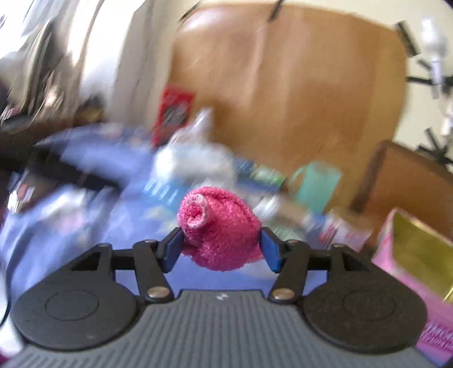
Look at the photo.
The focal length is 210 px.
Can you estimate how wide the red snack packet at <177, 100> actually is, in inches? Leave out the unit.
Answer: 3.3
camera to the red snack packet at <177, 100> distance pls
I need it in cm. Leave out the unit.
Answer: 54.2
